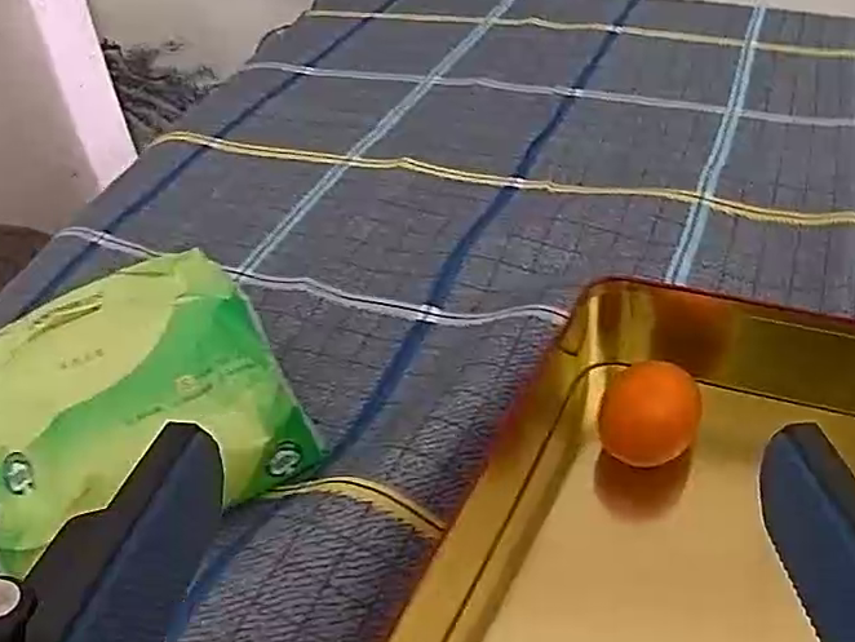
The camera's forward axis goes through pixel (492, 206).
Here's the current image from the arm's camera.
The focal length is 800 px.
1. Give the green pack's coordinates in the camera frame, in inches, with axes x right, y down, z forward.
[-6.0, 2.7, 9.4]
